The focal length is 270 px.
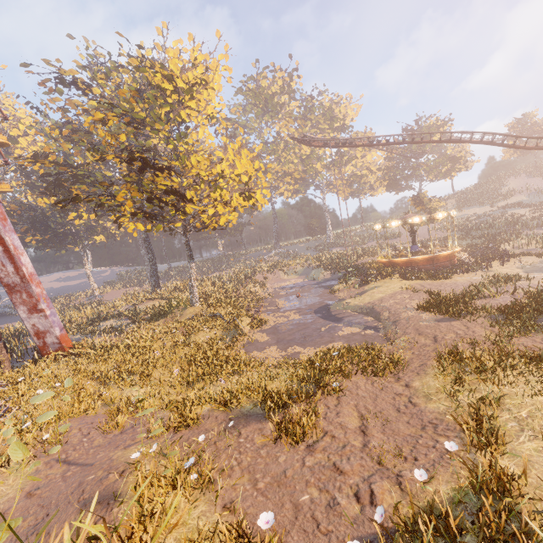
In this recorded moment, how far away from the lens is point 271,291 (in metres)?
32.2

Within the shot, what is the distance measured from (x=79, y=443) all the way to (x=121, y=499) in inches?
170

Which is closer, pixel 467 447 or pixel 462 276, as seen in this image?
pixel 467 447

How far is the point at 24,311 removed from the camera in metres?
14.8

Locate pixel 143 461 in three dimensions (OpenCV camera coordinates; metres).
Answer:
(-2.74, 4.09, 5.84)

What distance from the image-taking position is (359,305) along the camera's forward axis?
18000mm

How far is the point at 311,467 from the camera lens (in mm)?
5426

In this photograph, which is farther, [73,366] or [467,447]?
[73,366]

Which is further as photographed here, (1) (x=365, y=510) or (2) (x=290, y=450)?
(2) (x=290, y=450)

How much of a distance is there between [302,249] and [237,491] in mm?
63587

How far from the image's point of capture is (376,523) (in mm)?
3861

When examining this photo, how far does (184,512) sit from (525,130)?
269 ft

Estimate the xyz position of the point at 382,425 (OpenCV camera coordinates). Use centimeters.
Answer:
(262, 364, 641)

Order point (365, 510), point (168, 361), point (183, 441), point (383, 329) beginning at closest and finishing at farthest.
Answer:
point (365, 510), point (183, 441), point (168, 361), point (383, 329)

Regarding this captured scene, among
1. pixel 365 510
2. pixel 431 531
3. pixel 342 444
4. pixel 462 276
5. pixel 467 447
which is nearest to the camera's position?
pixel 431 531

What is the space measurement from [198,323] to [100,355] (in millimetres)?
5976

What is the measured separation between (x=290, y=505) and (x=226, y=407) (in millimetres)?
3615

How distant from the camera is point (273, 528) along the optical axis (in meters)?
4.08

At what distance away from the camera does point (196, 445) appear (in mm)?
6578

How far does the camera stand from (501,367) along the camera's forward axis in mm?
7227

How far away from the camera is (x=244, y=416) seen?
753 centimetres

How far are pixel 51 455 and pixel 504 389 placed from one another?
1153 centimetres

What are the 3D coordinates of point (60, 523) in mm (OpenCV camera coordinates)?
(-4047, 4828, 5211)
